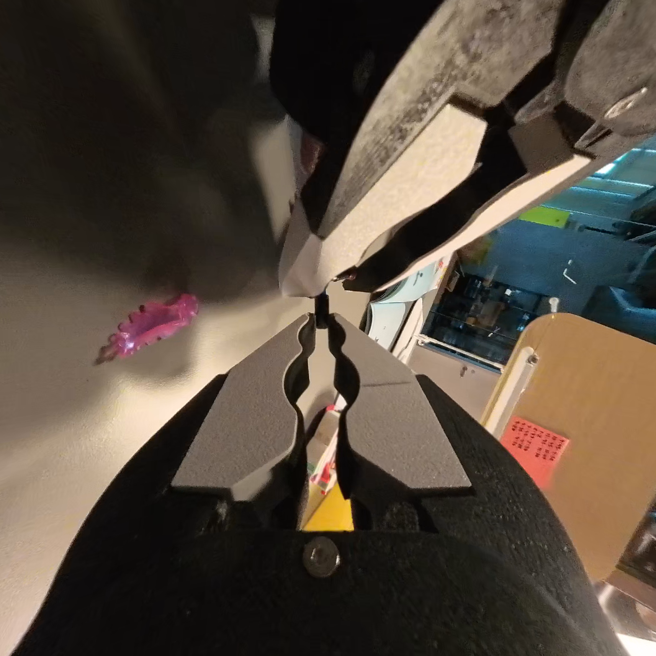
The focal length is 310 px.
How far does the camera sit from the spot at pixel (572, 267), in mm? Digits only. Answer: 4693
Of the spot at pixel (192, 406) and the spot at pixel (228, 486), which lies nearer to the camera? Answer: spot at pixel (228, 486)
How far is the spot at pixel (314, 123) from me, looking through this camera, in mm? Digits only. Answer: 74
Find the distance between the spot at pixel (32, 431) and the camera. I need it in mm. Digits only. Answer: 75
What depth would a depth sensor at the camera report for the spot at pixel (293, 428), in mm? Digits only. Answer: 76
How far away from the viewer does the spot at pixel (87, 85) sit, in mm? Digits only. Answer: 64
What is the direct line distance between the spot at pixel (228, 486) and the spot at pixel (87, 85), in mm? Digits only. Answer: 86
